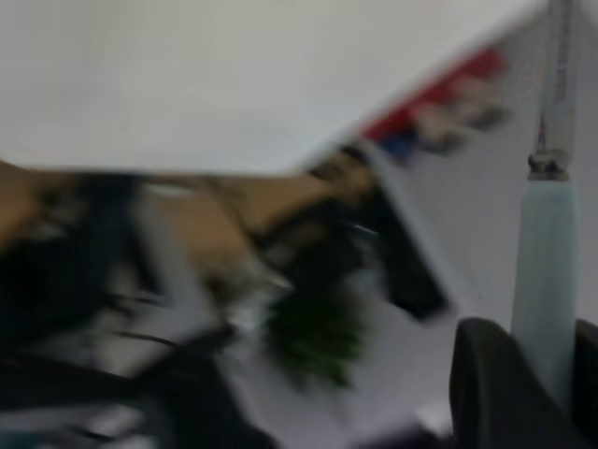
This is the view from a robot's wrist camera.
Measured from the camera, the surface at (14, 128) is 15.0 inches away.
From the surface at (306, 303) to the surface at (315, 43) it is 171.2 inches.
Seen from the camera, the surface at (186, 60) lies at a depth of 16.0 inches.
